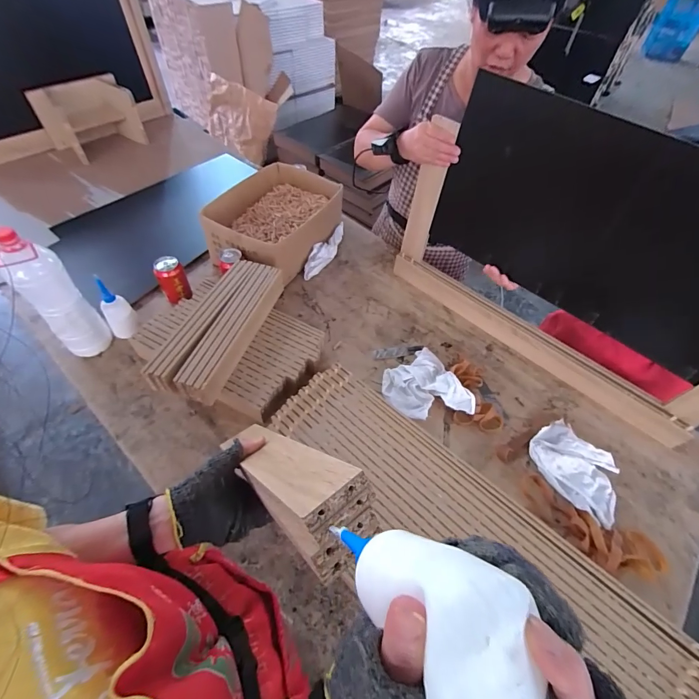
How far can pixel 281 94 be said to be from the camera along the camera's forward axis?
85.99 inches

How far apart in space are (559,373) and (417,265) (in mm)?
457

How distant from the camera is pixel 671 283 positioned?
0.66 m

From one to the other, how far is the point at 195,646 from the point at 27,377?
1813 millimetres

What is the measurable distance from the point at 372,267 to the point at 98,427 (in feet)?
4.39

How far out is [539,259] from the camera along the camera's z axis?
0.79m

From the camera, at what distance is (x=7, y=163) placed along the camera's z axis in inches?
49.84

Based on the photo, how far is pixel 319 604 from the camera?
1.936 feet

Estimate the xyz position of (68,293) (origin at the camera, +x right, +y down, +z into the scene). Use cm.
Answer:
(-56.0, -11.2, 72.6)

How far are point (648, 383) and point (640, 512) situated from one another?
28.4cm

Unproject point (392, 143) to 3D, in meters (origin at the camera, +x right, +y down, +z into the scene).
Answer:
(0.097, -0.464, 0.822)

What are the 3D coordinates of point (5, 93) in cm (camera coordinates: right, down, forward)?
(-115.3, -85.6, 122.2)

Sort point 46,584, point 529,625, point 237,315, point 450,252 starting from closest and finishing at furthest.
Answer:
point 529,625 → point 46,584 → point 237,315 → point 450,252

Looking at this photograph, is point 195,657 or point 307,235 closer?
point 195,657

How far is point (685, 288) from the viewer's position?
0.65 metres

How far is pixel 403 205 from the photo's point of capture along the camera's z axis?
1041mm

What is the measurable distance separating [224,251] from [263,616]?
2.502 ft

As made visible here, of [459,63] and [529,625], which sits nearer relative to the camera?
[529,625]

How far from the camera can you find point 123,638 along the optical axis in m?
0.26

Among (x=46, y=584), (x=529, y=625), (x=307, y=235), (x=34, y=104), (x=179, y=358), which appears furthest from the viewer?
(x=34, y=104)

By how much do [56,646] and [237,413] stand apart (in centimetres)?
54.4

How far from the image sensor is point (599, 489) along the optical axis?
72.1cm

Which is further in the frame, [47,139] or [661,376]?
[47,139]
